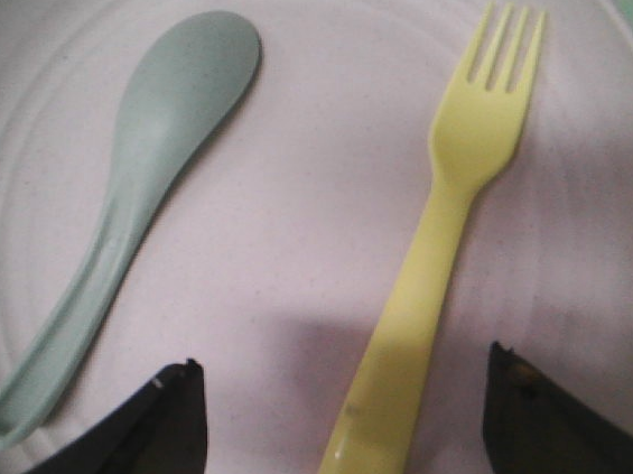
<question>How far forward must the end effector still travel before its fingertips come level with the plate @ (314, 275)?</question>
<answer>~60mm.</answer>
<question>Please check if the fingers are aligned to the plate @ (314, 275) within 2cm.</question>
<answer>Yes.</answer>
